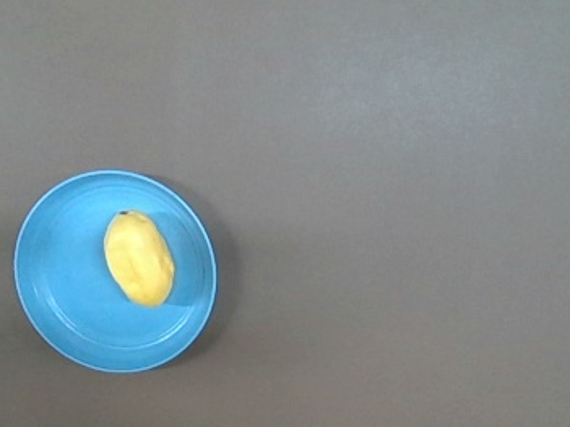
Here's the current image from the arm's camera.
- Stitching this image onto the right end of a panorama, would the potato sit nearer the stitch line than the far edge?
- yes
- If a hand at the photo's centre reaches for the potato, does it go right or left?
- left
